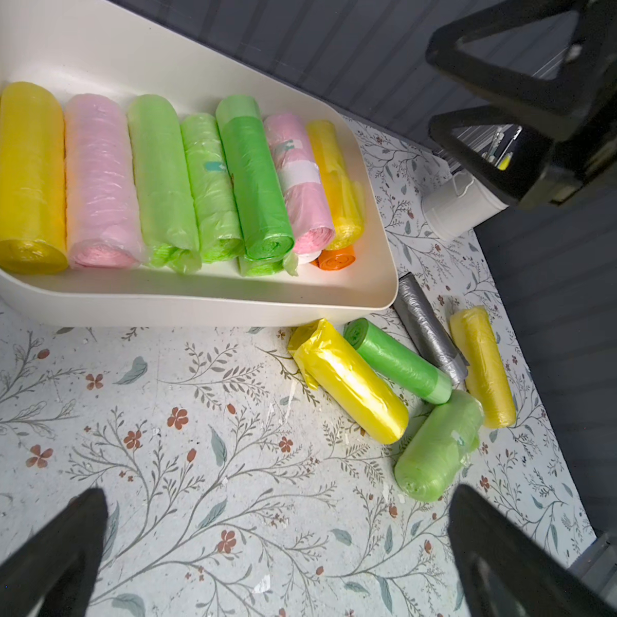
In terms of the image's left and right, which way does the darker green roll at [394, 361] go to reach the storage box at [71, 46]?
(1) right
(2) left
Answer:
2
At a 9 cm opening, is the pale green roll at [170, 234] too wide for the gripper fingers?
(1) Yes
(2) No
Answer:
2
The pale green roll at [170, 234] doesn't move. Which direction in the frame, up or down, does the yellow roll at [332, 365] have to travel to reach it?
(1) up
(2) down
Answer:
1
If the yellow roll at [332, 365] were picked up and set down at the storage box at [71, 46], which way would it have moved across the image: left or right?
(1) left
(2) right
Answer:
1
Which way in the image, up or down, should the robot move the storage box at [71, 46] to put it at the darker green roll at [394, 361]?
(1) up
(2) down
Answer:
2
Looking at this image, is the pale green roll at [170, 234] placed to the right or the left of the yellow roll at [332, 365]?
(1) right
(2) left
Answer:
2
